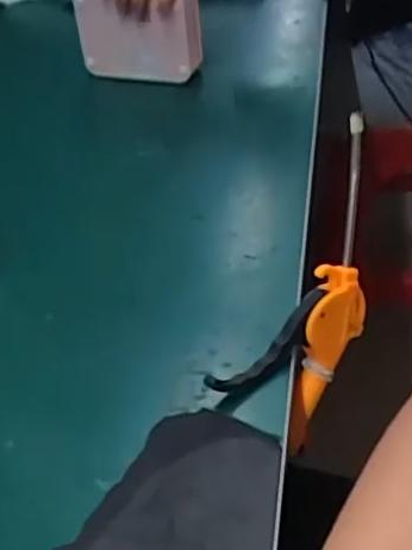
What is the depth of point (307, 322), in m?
0.469
